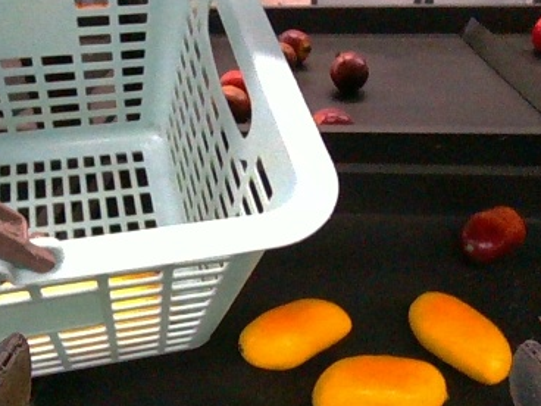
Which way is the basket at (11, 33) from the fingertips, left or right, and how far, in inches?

6.3 inches left

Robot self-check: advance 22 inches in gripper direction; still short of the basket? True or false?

false

